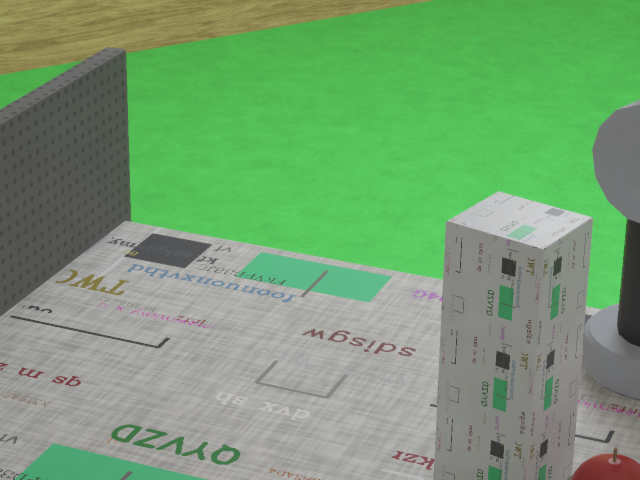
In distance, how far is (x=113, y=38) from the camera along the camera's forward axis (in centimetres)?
446.1

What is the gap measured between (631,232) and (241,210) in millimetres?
2202

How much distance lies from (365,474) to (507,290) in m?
0.20

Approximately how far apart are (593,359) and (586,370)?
0.02 m

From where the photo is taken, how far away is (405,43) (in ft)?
15.10

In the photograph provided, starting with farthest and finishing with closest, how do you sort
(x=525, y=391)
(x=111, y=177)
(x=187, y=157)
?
(x=187, y=157) > (x=111, y=177) > (x=525, y=391)

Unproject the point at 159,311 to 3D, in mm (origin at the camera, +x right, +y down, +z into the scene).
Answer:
(-140, 63, 1579)

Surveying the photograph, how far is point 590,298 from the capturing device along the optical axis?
3.25m

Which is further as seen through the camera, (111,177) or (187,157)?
(187,157)

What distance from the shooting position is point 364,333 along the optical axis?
1546 millimetres

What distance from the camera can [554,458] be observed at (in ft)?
4.28

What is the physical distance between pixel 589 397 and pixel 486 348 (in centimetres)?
22.1

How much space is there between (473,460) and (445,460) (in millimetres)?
25

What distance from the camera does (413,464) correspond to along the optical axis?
135.0 centimetres

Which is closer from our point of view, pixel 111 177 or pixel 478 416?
pixel 478 416

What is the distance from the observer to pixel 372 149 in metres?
3.92

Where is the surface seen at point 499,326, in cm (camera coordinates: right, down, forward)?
(12.4, 6.0, 124.6)

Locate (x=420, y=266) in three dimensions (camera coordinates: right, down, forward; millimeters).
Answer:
(187, 49, 3367)

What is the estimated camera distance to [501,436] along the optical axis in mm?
1276

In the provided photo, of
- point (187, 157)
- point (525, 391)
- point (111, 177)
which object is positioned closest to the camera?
point (525, 391)

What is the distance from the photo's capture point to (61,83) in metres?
1.61

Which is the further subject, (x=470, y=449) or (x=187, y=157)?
(x=187, y=157)

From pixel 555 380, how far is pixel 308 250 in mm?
2163
